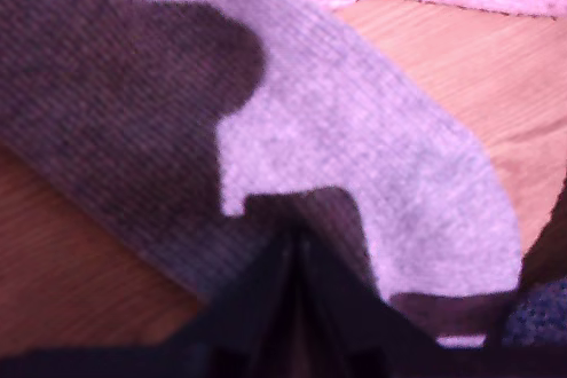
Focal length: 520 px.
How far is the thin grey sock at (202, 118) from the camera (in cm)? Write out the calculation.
True size ≈ 7.5 cm
Edge pixels: (102, 223), (314, 4)
Apparent size = √((314 − 102)² + (223 − 4)²) = 305 px
Depth = focal length × true size ÷ apparent size = 520 × 7.5 ÷ 305 = 12.8 cm
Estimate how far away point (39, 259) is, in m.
0.122
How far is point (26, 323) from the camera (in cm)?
12.0
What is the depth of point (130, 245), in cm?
12.4
